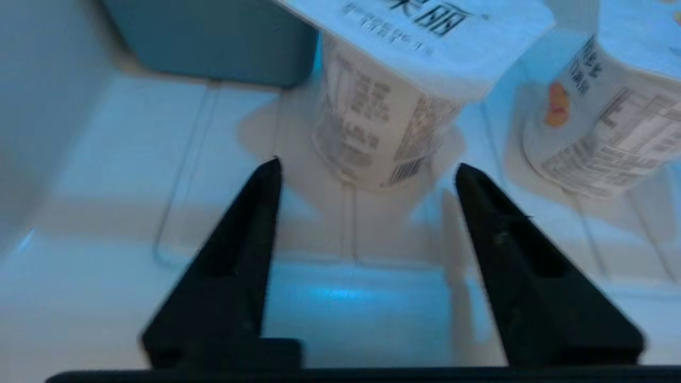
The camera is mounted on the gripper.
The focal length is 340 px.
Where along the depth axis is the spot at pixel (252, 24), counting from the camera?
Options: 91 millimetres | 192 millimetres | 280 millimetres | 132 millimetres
132 millimetres
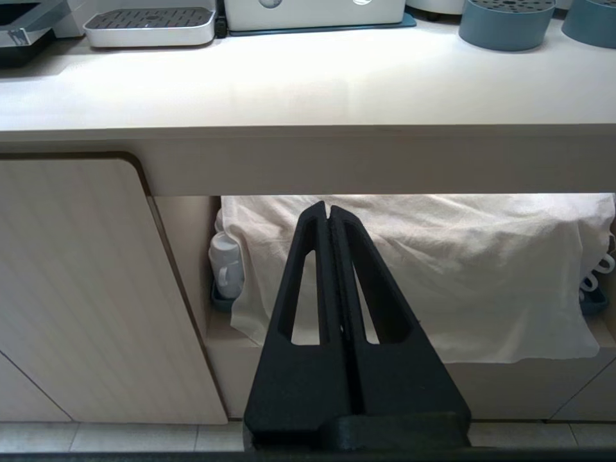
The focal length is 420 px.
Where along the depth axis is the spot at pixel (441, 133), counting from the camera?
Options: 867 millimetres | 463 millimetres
463 millimetres
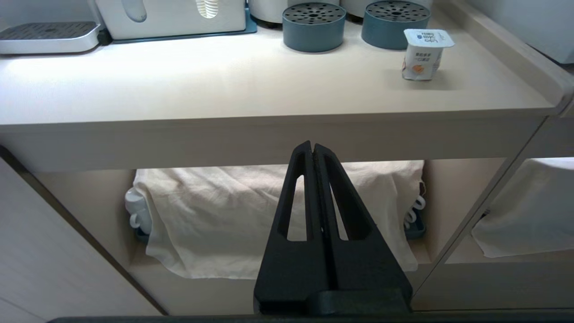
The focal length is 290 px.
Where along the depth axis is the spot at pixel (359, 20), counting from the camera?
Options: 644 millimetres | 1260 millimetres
644 millimetres
